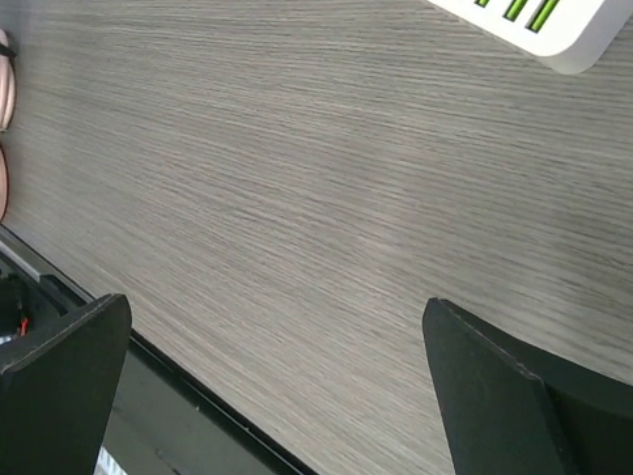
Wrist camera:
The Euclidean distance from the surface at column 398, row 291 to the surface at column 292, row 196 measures 81 millimeters.
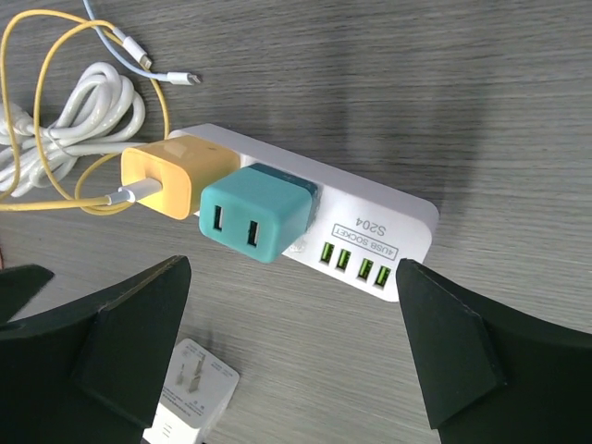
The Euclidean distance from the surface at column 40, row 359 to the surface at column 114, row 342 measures 26 millimeters.
